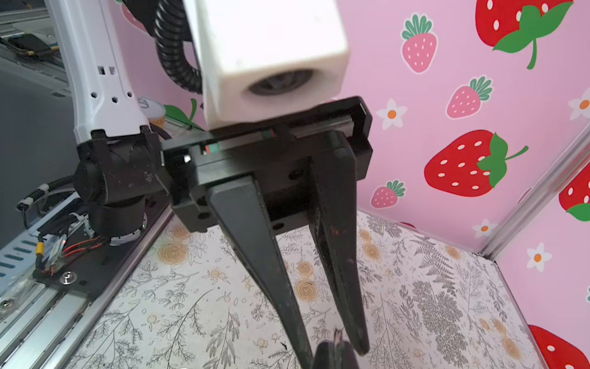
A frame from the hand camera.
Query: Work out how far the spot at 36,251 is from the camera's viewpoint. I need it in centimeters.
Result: I'd say 39.6 centimeters.
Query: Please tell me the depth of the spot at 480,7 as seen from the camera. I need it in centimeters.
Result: It's 51.3 centimeters away.
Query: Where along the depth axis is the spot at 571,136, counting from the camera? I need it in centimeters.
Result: Depth: 59.3 centimeters.
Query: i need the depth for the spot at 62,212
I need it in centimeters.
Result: About 45.2 centimeters.
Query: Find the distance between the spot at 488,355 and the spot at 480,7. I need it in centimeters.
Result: Just about 58.1 centimeters.
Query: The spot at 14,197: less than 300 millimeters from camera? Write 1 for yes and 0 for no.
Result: 0
